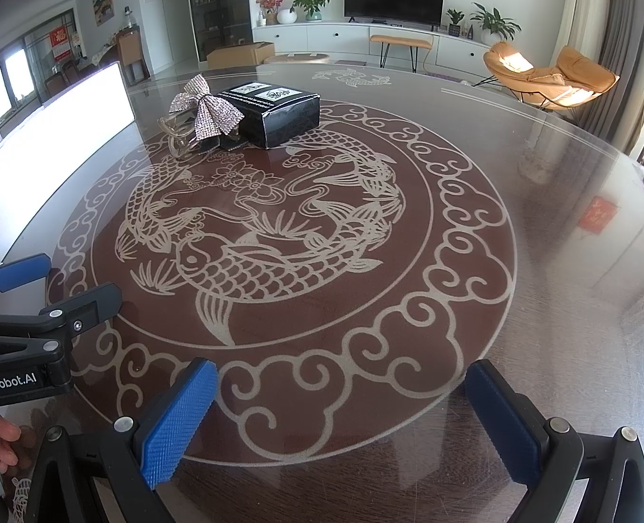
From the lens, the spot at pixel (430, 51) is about 74.9in away.
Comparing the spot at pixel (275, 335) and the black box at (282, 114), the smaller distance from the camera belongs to the spot at pixel (275, 335).
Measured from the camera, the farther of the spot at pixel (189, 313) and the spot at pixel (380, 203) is the spot at pixel (380, 203).
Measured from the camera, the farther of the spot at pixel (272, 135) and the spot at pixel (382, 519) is the spot at pixel (272, 135).
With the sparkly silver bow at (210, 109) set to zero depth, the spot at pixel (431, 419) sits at -4.0in.
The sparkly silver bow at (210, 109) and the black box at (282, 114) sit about 2.3in from each other.
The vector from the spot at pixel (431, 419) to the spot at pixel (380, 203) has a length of 4.9in.
